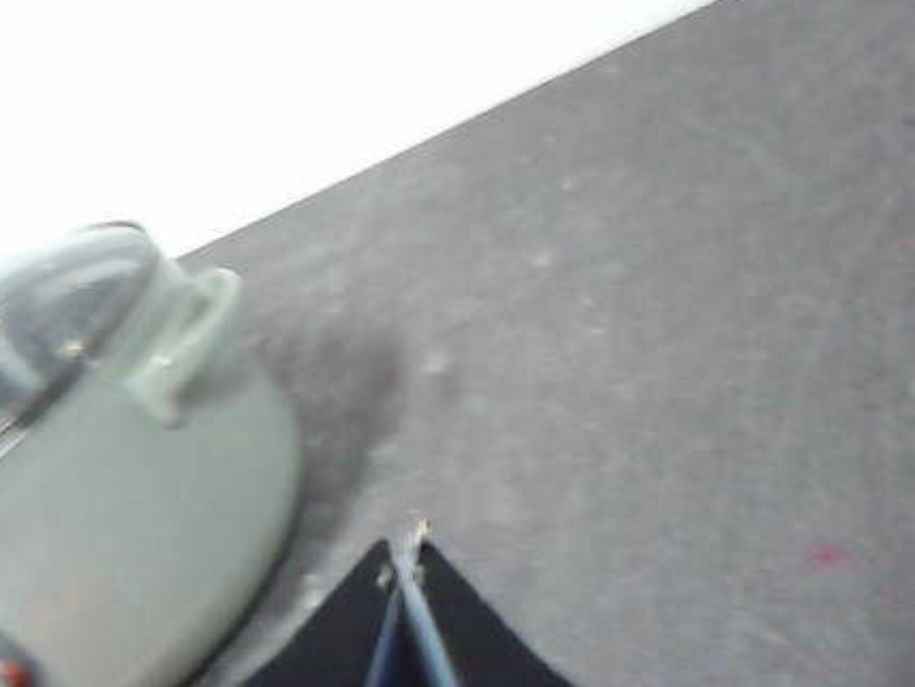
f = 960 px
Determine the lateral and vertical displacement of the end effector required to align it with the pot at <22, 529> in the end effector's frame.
To center the pot at <22, 529> on the tool axis, the gripper moves 5.1 in left and 3.8 in down.
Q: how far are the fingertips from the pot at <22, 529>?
The pot at <22, 529> is located 9.3 in from the end effector's fingertips.
